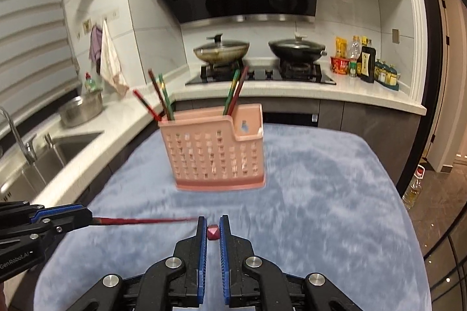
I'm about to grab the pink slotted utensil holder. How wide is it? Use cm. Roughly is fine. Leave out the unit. 18
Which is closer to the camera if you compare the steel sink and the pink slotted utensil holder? pink slotted utensil holder
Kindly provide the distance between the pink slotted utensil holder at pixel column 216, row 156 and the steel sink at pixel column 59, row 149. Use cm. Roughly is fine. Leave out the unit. 81
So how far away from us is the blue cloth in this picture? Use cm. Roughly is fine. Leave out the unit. 30
